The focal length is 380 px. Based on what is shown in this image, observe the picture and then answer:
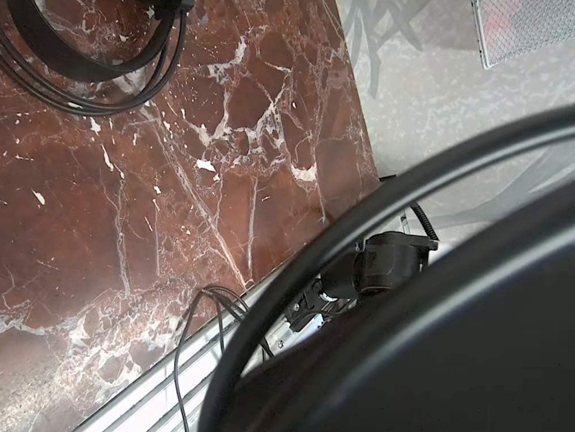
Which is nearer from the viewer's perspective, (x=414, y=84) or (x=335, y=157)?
(x=335, y=157)

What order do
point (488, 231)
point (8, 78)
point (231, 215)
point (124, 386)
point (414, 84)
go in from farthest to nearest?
point (414, 84) > point (231, 215) > point (124, 386) > point (8, 78) > point (488, 231)

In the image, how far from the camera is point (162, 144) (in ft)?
1.294

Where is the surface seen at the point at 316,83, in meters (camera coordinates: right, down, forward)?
(0.037, -0.190, 0.643)

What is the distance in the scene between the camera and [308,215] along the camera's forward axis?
589mm

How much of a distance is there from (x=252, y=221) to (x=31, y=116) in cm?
27.4

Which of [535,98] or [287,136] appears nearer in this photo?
[287,136]

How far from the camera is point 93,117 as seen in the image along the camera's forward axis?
337 millimetres

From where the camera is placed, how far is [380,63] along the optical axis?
779mm

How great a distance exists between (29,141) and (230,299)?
0.263m

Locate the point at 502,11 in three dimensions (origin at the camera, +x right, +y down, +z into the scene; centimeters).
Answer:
(26.9, -24.6, 59.5)

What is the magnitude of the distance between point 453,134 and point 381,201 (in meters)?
0.740

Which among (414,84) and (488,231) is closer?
(488,231)

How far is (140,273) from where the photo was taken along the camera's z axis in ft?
1.165

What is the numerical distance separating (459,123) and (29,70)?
0.681m

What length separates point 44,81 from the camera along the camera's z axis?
26.9cm

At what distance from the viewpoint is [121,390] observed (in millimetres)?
324

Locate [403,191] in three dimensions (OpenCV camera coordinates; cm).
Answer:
(2.0, -0.4, 7.6)

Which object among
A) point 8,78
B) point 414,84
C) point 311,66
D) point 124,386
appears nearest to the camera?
point 8,78

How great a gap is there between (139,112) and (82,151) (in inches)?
2.98

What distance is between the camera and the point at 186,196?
0.412 meters

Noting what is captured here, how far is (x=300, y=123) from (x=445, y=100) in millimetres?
293

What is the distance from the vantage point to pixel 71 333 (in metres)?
0.295
